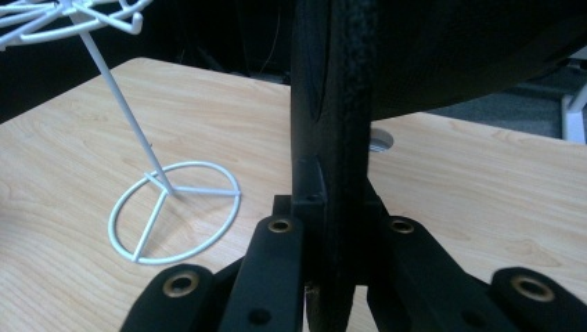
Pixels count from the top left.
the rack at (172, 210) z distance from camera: 32 centimeters
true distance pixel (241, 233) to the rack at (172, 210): 8 centimeters
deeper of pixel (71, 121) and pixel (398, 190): pixel (71, 121)
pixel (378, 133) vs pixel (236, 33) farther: pixel (236, 33)
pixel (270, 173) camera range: 35 centimeters
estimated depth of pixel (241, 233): 29 centimeters
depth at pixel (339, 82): 5 centimeters
